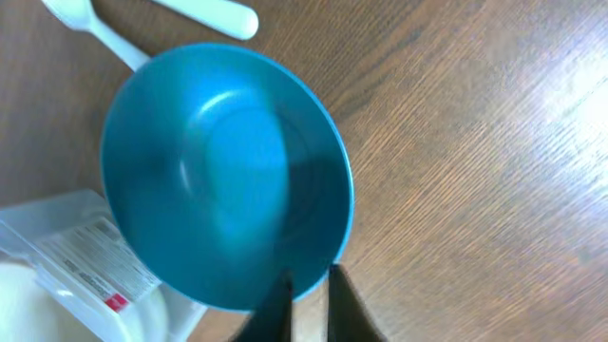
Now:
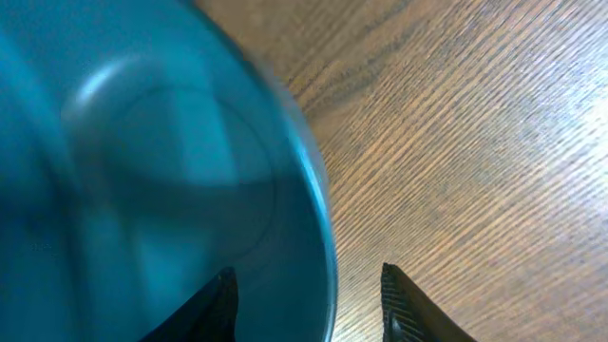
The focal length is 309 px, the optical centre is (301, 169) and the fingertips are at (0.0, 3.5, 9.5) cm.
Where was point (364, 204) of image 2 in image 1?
[365, 174]
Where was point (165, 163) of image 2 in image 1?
[242, 156]
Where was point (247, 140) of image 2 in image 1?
[295, 138]
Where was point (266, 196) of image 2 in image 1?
[306, 175]
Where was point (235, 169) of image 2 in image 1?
[287, 158]
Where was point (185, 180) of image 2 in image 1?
[254, 165]
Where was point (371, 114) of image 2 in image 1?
[368, 120]
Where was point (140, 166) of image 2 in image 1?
[225, 159]
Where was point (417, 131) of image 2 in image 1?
[393, 129]
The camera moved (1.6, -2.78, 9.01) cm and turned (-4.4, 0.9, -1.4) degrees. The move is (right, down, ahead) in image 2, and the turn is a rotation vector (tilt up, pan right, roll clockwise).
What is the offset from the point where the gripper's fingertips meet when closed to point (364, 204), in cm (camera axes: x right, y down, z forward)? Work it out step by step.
In image 1: (365, 174)
Lens distortion: small
Corrected for the turn = (365, 174) rotated by (4.4, -0.9, 1.4) degrees = (360, 152)
Parallax in y = 152 - 204 = -52 px
Pixels from centre = 152 - 169 = -17 px
Depth = (focal length · move down - pixels from centre · move ahead) / parallax = (309 · (-2.78) - (-17) · 9.01) / (-52) = (-859.02 - (-153.17)) / (-52) = -705.85 / (-52) = 13.6 cm
Right of the camera = (x - centre x) · depth / focal length = (364 - 301) · 13.6 / 309 = 2.8 cm
Down from the camera = (y - centre y) · depth / focal length = (204 - 169) · 13.6 / 309 = 1.5 cm
From the fingertips = (right, down, depth) - fingertips = (2.8, 1.5, 13.6) - (0.0, 3.5, 9.5) = (2.8, -2.0, 4.1) cm
If I closed now, would that point be between the fingertips? no
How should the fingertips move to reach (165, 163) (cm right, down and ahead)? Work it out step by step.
In image 1: (242, 156)
Lens distortion: small
Corrected for the turn = (242, 156) rotated by (4.4, -0.9, 1.4) degrees = (237, 131)
Parallax in x = 237 - 165 = 72 px
Pixels from centre = 237 - 301 = -64 px
Depth = (focal length · move right - pixels from centre · move ahead) / parallax = (309 · 1.6 - (-64) · 9.01) / 72 = (494.4 - (-576.64)) / 72 = 1071.04 / 72 = 14.9 cm
Right of the camera = (x - centre x) · depth / focal length = (165 - 301) · 14.9 / 309 = -6.6 cm
Down from the camera = (y - centre y) · depth / focal length = (163 - 169) · 14.9 / 309 = -0.3 cm
From the fingertips = (right, down, depth) - fingertips = (-6.6, -0.3, 14.9) - (0.0, 3.5, 9.5) = (-6.6, -3.8, 5.4) cm
If I closed now, would that point be between the fingertips? no
